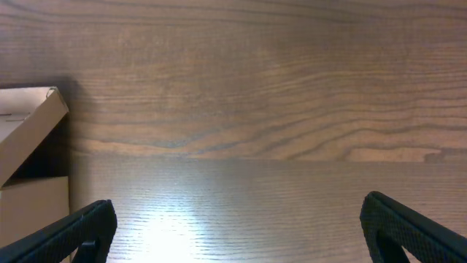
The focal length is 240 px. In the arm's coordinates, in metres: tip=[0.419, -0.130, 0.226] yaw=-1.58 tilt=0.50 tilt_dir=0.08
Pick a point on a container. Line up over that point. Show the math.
Container: pixel (30, 125)
Going straight down, the gripper lands at: (240, 167)
Gap right in the image ~ -0.254 m
Gap up in the image ~ 0.054 m
Image right, in the arm's axes = (cos(yaw), sin(yaw)) = (cos(-1.58), sin(-1.58)) = (-0.009, -1.000)
Image up, in the arm's axes = (-sin(yaw), cos(yaw)) = (1.000, -0.009)
Move = gap right * image right + gap up * image up = -0.254 * (-0.009, -1.000) + 0.054 * (1.000, -0.009) = (0.056, 0.254) m
Target = tip + move = (0.419, -0.130) + (0.056, 0.254) = (0.475, 0.124) m
Length of the move = sqrt(0.056**2 + 0.254**2) = 0.260 m
Lined up before moving (within 0.02 m)? 0.260 >= 0.02, so no
